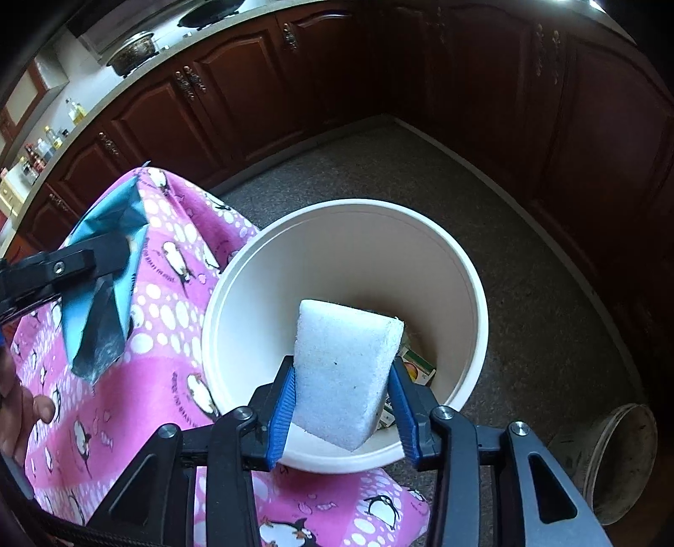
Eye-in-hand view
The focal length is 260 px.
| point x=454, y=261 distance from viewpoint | 0.225 meters |
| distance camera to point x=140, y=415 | 0.122 meters |
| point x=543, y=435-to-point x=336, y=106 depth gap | 0.544 meters |
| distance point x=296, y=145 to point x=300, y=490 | 1.303 meters |
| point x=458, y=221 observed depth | 0.782 meters |
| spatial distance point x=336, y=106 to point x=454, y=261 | 1.174 meters |
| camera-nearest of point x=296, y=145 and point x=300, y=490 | Point x=300, y=490 |
